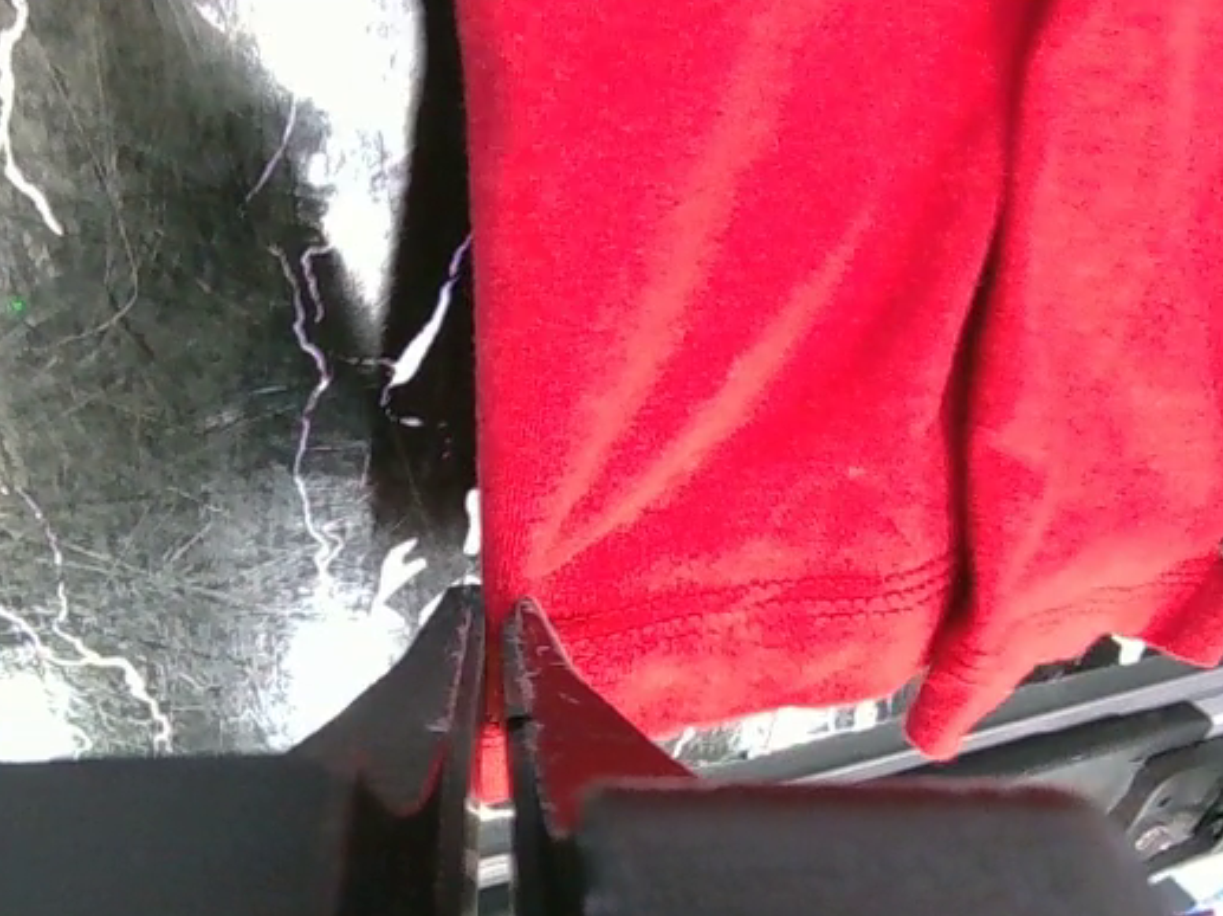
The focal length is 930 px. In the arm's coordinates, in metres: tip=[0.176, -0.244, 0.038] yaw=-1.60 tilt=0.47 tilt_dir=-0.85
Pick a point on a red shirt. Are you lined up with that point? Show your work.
Red shirt: pixel (741, 282)
Going straight down, the gripper lands at: (473, 584)
Gap right in the image ~ 0.055 m
Gap up in the image ~ 0.044 m
Image right, in the arm's axes = (cos(yaw), sin(yaw)) = (cos(-1.60), sin(-1.60)) = (-0.029, -1.000)
Image up, in the arm's axes = (-sin(yaw), cos(yaw)) = (1.000, -0.029)
Move = gap right * image right + gap up * image up = 0.055 * (-0.029, -1.000) + 0.044 * (1.000, -0.029) = (0.042, -0.056) m
Goal = tip + move = (0.176, -0.244) + (0.042, -0.056) = (0.218, -0.300) m
Length of the move = sqrt(0.042**2 + (-0.056)**2) = 0.070 m
Lined up (within 0.02 m)? 0.070 >= 0.02, so no
